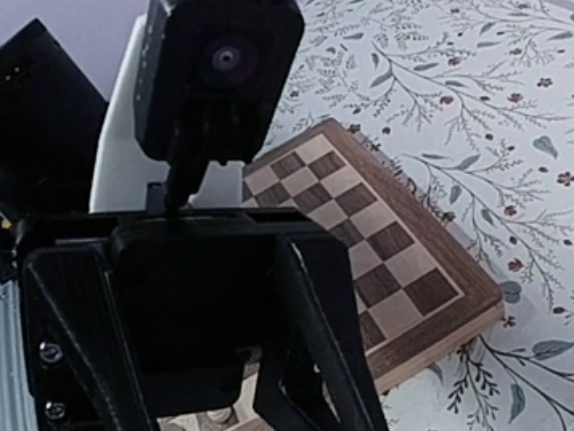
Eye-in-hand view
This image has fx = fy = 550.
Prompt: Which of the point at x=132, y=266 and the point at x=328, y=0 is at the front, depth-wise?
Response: the point at x=132, y=266

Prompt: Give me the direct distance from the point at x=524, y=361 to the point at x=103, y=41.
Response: 0.78 metres

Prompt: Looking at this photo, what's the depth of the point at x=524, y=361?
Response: 0.34 metres

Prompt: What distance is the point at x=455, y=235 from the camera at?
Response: 0.43 metres

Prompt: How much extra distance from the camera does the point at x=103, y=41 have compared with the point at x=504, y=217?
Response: 0.41 metres

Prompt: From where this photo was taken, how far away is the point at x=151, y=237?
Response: 0.15 metres

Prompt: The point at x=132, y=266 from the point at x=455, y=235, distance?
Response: 0.34 metres

